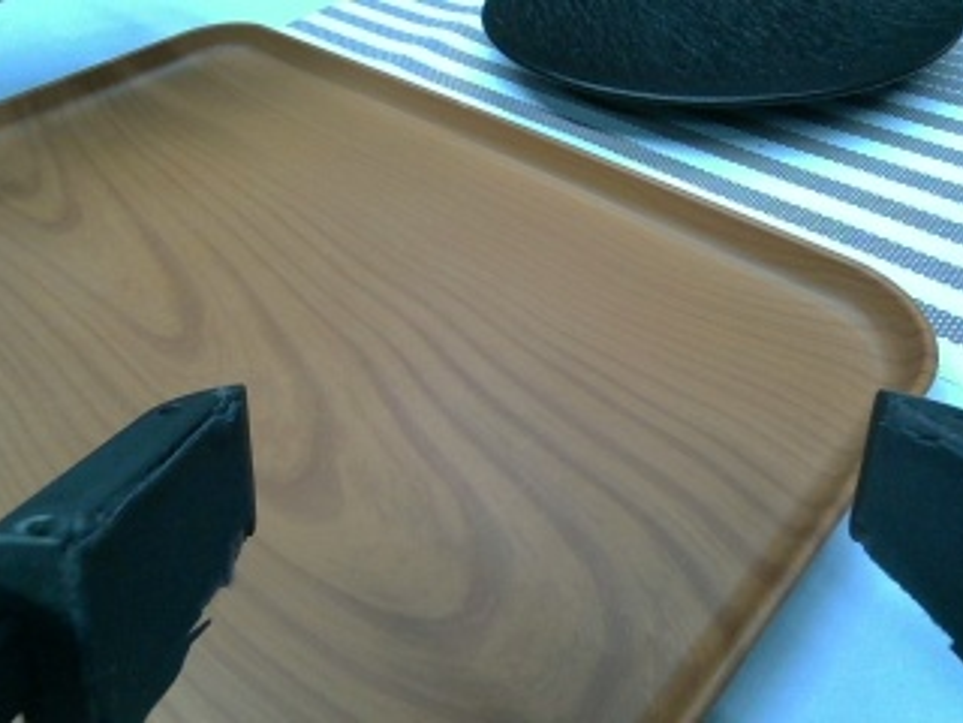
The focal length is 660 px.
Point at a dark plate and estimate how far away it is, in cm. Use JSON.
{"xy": [720, 52], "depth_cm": 29.6}
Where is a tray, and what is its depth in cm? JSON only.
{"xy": [561, 366], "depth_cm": 18.1}
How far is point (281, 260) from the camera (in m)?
0.224
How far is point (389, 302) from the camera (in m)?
0.205
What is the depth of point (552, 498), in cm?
15.3
